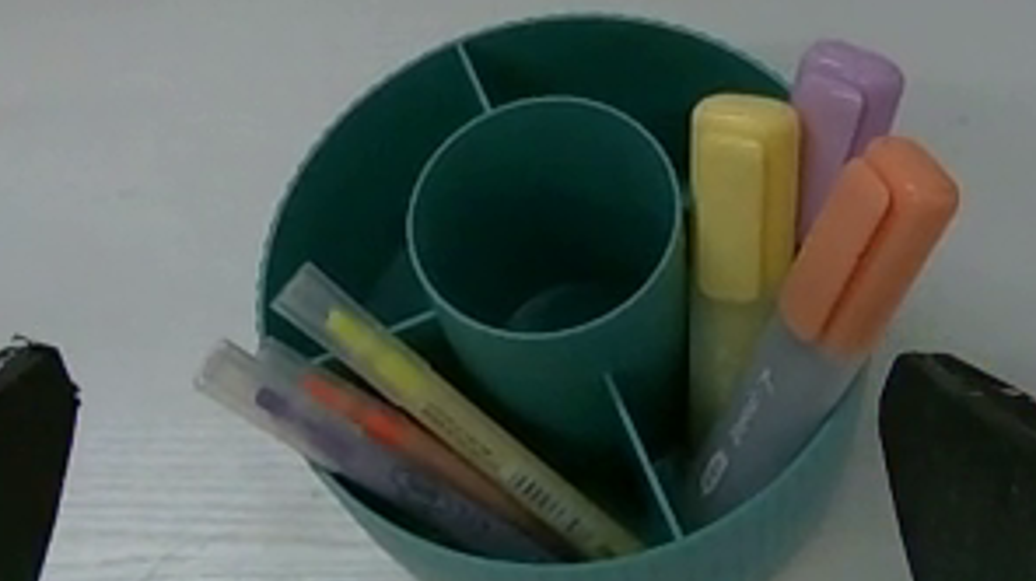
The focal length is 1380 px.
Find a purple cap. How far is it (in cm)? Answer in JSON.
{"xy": [848, 89], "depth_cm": 29.4}
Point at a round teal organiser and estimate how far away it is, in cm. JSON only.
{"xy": [498, 194], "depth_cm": 33.8}
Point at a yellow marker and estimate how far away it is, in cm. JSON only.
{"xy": [740, 138], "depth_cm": 29.3}
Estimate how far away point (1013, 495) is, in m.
0.112
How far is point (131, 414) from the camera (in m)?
0.435
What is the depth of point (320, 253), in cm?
36.5
